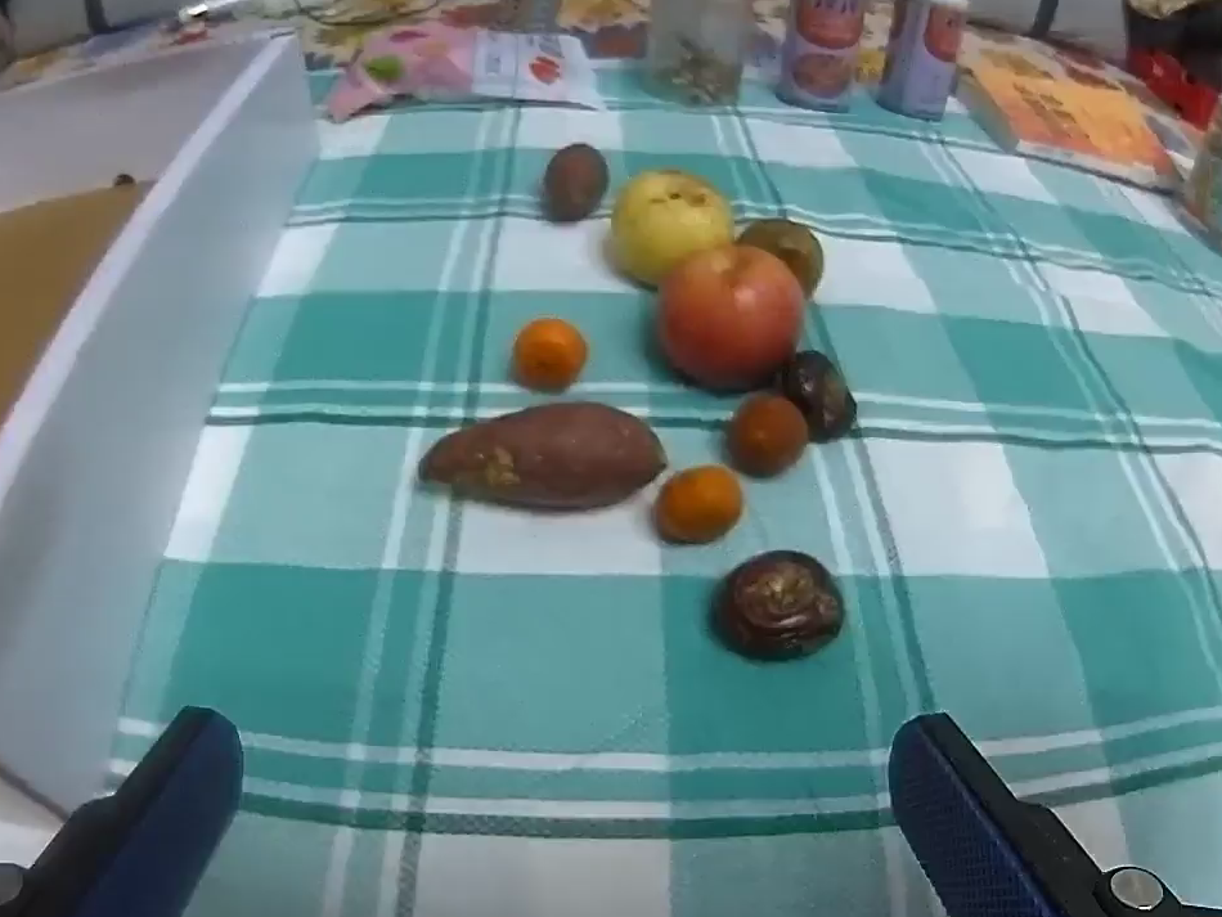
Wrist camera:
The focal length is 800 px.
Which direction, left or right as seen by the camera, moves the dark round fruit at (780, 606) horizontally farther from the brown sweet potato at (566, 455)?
right
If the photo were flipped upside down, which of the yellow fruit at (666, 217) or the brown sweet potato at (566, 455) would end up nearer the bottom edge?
the yellow fruit
